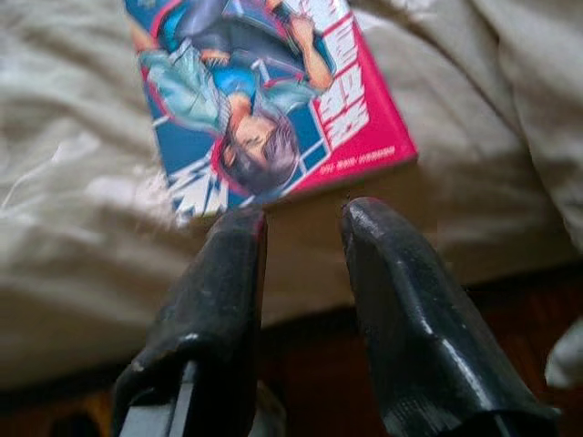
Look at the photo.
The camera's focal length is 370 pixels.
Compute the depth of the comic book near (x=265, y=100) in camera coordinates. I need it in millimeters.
Roughly 224 mm.
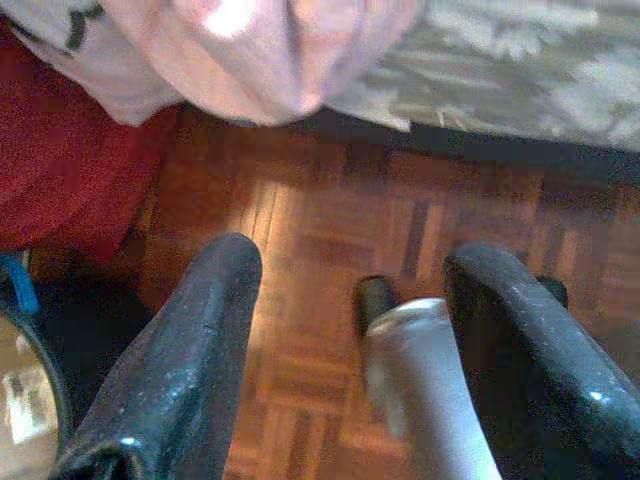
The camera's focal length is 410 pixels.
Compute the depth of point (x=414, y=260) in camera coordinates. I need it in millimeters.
Roughly 656 mm.
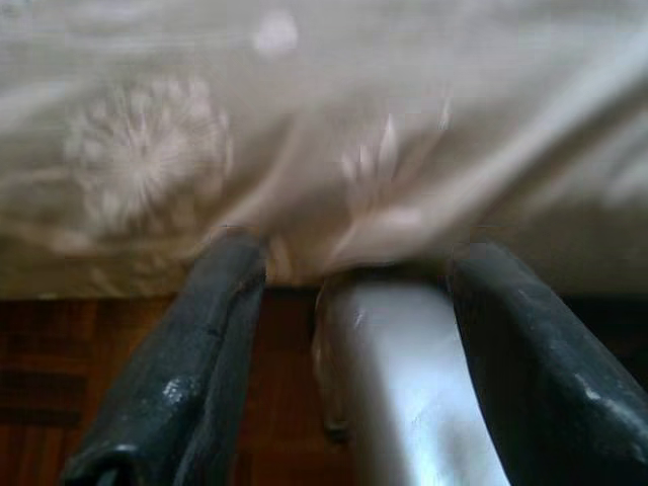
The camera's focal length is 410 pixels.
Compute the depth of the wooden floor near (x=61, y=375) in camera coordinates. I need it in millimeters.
Roughly 864 mm.
